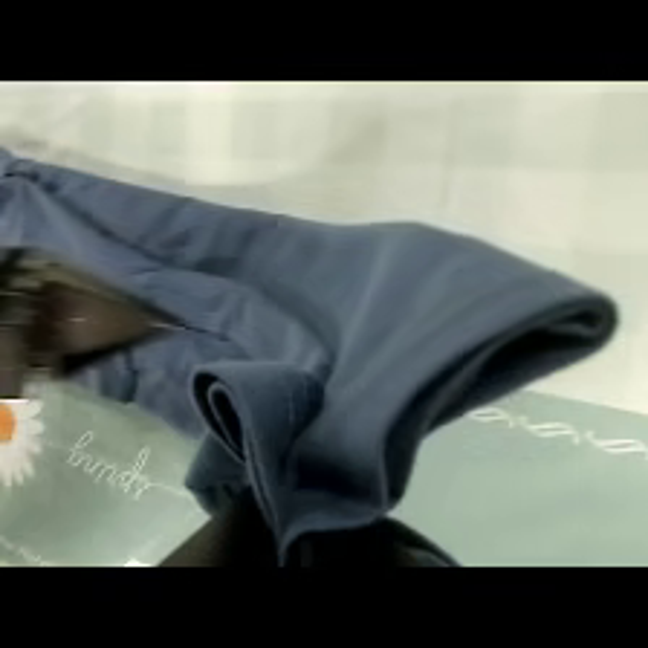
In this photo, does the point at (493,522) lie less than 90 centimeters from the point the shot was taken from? yes
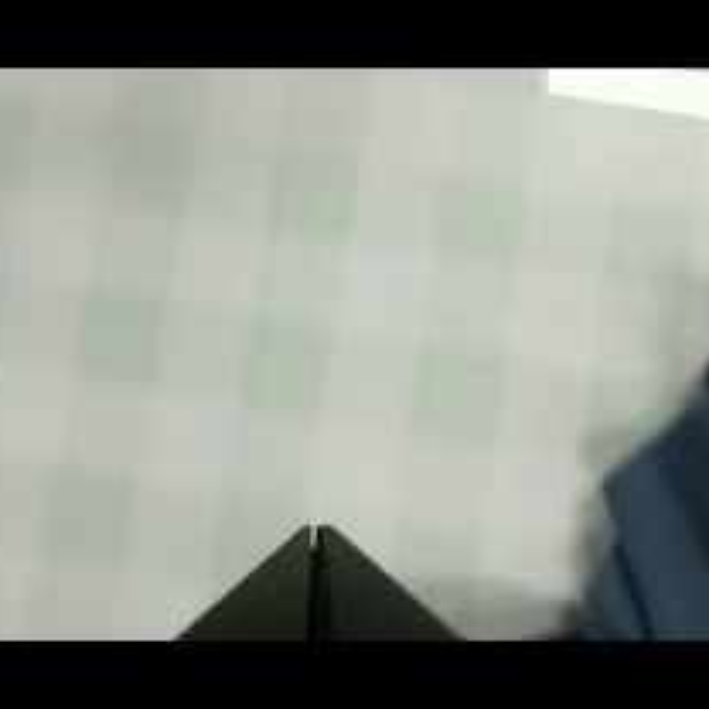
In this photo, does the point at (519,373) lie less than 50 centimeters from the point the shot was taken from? yes
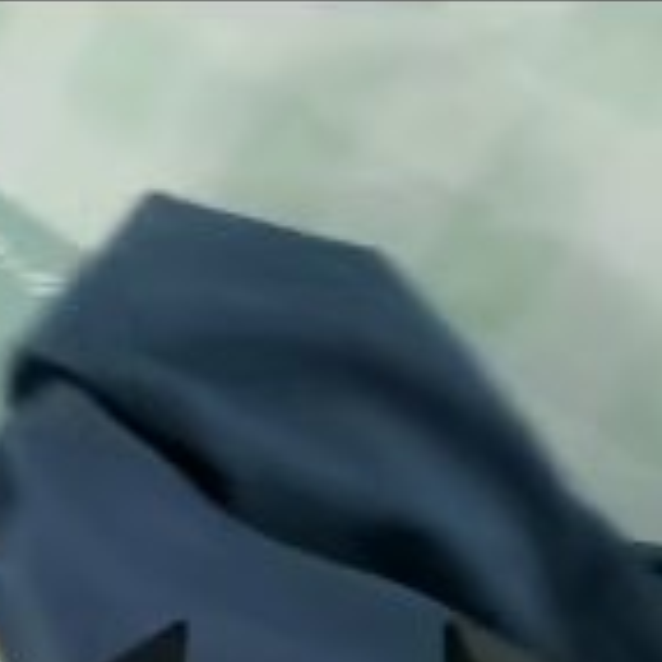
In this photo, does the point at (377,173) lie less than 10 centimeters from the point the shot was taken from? no
